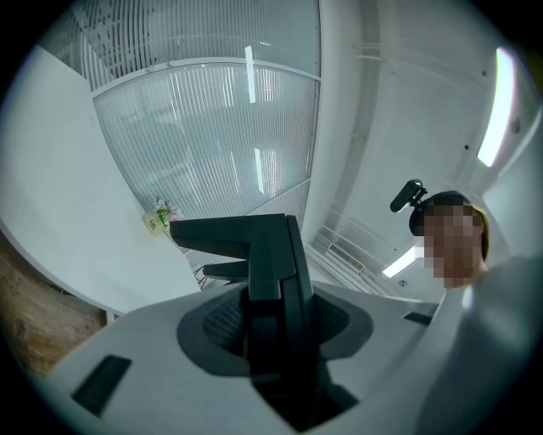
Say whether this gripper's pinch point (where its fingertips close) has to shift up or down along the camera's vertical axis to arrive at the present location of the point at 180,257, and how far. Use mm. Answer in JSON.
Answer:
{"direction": "down", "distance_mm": 208}

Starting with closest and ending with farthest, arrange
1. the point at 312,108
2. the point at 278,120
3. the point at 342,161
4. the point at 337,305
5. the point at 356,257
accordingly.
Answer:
the point at 337,305 < the point at 278,120 < the point at 312,108 < the point at 342,161 < the point at 356,257

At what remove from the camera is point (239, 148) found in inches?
29.93

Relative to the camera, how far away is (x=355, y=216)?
88.00 inches

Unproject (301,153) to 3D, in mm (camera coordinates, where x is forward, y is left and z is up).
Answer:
(1189, -300, 654)

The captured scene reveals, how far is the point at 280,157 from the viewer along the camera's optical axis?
1036mm

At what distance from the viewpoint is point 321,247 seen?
10.047 ft

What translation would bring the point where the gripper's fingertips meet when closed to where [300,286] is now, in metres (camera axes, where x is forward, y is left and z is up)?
(-0.025, -0.013, 0.004)

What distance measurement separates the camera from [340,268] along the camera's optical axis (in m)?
2.442

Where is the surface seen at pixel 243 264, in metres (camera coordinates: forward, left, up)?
(0.154, 0.035, -0.058)

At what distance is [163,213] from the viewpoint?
0.483 meters

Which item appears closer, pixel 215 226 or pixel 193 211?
pixel 215 226

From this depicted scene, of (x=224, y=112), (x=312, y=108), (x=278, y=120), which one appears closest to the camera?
(x=224, y=112)

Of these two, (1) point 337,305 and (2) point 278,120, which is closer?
(1) point 337,305

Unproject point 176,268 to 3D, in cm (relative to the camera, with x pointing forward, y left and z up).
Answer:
(55.1, 49.8, -26.3)

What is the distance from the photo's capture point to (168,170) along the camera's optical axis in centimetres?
54.8

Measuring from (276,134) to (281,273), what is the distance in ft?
3.440

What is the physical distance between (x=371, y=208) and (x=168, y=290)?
269.1 centimetres

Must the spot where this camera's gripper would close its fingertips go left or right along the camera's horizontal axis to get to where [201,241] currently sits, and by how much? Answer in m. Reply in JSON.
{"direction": "left", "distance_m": 0.076}

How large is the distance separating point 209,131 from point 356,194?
234.0cm

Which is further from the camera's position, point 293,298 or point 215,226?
point 215,226

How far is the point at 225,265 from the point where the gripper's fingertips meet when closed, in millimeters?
86

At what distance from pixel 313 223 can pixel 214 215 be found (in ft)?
6.430

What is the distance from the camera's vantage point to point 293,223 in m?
0.106

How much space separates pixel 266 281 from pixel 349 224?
285.7 centimetres

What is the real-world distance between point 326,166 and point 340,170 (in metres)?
0.673

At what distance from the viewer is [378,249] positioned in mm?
2112
